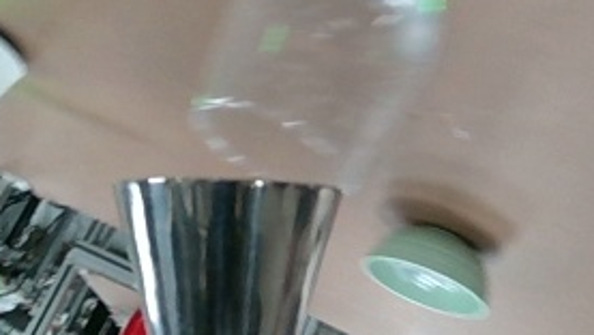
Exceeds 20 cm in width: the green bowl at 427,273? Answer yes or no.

no

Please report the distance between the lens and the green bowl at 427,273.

32.6 in

